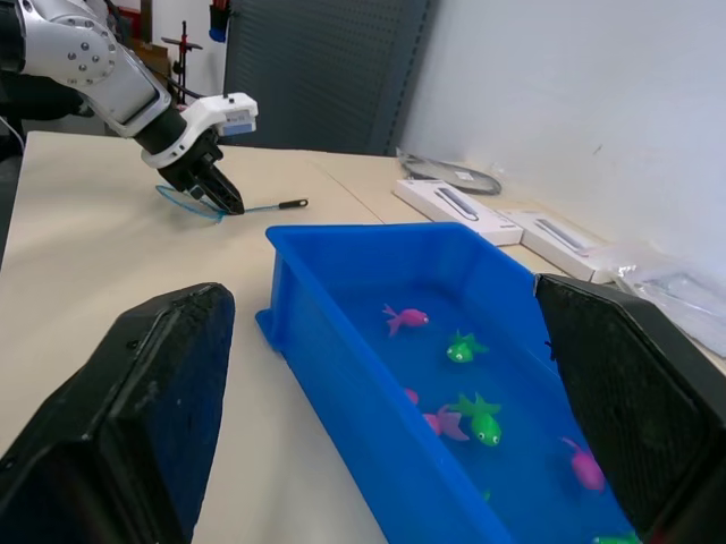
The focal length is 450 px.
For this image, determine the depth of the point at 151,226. 43.6 centimetres
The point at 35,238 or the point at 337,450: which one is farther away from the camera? The point at 35,238
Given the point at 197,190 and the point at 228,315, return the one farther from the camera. The point at 197,190
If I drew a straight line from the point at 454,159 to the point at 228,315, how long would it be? 101.3 centimetres
